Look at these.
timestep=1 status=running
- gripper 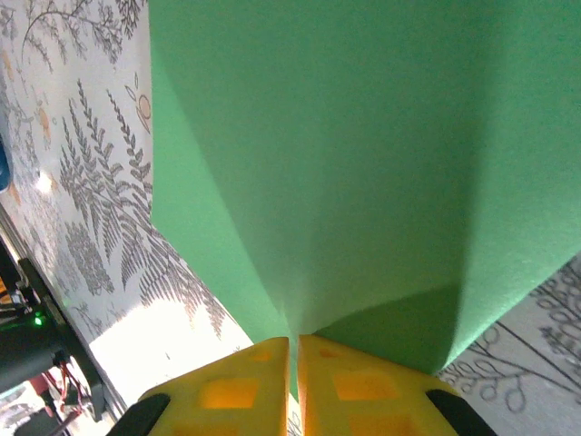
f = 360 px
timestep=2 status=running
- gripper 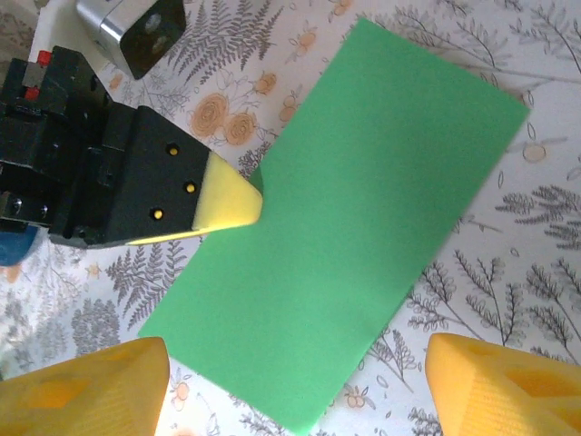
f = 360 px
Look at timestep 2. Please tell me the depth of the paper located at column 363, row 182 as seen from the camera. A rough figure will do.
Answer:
approx. 0.19 m
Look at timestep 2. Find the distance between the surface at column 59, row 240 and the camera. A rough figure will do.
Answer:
approx. 0.14 m
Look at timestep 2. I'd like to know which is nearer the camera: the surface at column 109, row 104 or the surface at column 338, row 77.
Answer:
the surface at column 109, row 104
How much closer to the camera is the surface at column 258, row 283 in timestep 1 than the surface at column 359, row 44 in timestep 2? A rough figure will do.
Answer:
0.10 m
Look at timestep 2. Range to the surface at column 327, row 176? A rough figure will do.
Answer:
approx. 0.19 m
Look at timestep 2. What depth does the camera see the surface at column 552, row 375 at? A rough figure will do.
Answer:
approx. 0.07 m
